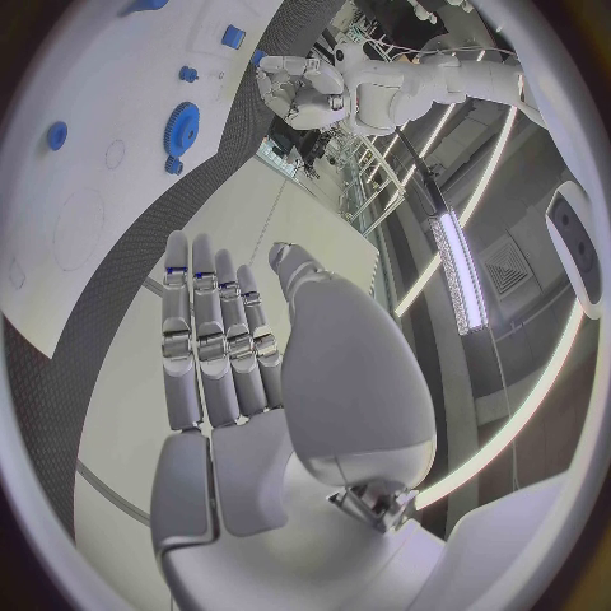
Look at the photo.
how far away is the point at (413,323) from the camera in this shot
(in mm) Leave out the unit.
2132
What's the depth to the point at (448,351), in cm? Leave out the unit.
163.5
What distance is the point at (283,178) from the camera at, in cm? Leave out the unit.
106.6
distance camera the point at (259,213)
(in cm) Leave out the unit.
105.1
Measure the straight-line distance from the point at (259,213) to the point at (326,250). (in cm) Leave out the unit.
51.2
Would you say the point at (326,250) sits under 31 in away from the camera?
no
